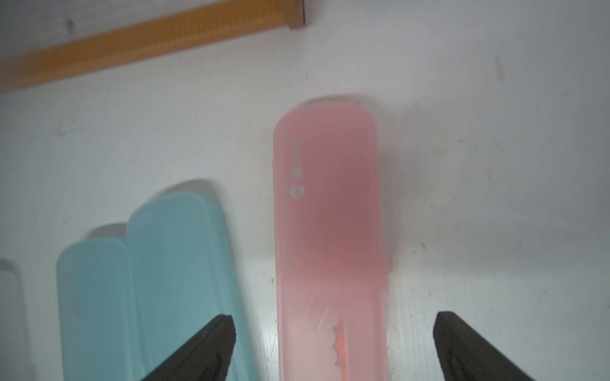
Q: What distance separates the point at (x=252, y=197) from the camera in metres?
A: 0.171 metres
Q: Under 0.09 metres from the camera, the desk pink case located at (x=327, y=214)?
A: No
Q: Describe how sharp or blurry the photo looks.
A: Soft and somewhat blurry.
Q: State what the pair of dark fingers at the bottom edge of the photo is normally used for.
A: They are normally used for grasping and holding objects.
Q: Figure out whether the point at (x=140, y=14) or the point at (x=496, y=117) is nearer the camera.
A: The point at (x=496, y=117)
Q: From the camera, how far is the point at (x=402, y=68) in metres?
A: 0.152 metres
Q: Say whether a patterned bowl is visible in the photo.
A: No, there isn't one.
